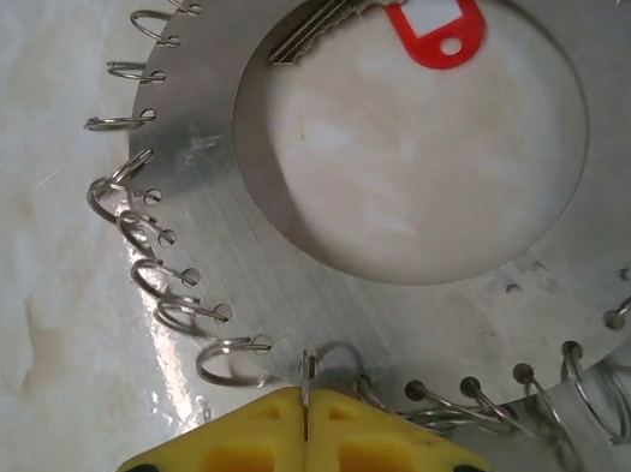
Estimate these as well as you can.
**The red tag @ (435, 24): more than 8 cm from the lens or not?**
yes

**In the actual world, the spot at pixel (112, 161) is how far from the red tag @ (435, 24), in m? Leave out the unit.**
0.101

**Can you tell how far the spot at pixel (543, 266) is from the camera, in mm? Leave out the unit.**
107

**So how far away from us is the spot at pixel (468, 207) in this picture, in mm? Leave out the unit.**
122

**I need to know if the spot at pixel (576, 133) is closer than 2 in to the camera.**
no

